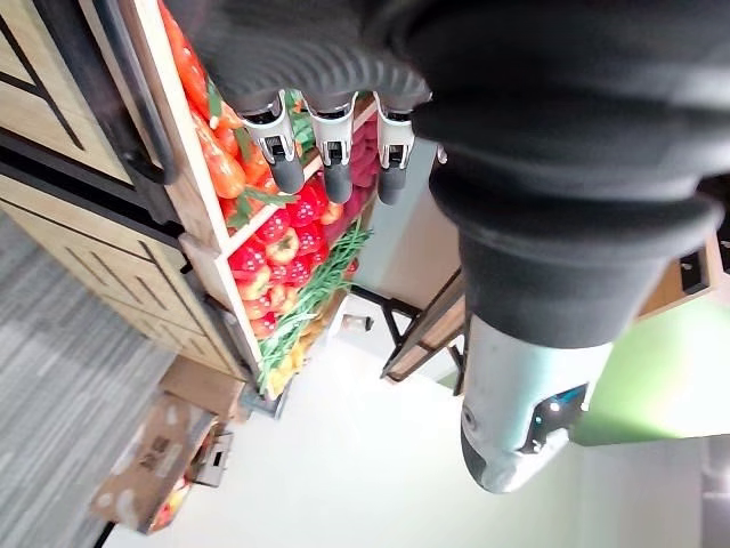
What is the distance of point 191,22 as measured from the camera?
2.83 inches

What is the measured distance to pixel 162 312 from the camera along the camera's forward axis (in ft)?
3.024

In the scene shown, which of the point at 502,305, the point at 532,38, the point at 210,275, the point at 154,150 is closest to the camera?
the point at 532,38

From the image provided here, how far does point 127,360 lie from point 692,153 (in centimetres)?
175.3

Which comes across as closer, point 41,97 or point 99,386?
point 41,97

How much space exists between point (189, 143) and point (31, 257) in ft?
2.960

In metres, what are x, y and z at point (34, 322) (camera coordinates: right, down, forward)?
(-0.934, 0.105, 0.939)

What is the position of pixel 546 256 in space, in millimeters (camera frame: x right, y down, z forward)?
(31, -5, 63)

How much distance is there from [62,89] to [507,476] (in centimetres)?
47.2

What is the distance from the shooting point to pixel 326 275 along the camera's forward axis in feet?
3.279

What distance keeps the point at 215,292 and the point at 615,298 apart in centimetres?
61.0

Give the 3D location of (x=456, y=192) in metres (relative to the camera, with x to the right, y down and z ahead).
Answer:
(0.017, -0.019, 0.070)

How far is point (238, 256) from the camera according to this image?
503mm

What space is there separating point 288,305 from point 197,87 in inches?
22.69

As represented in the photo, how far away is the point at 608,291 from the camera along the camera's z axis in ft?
0.213

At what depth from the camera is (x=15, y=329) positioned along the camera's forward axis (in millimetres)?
894

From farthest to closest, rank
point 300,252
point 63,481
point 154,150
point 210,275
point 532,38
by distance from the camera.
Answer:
1. point 63,481
2. point 300,252
3. point 210,275
4. point 154,150
5. point 532,38

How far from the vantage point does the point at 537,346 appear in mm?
75

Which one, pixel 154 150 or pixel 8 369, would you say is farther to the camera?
pixel 8 369

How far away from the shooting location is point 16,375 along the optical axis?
944 millimetres

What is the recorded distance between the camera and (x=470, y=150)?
61 mm

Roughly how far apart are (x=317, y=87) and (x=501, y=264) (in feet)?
0.209

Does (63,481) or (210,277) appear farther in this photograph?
(63,481)
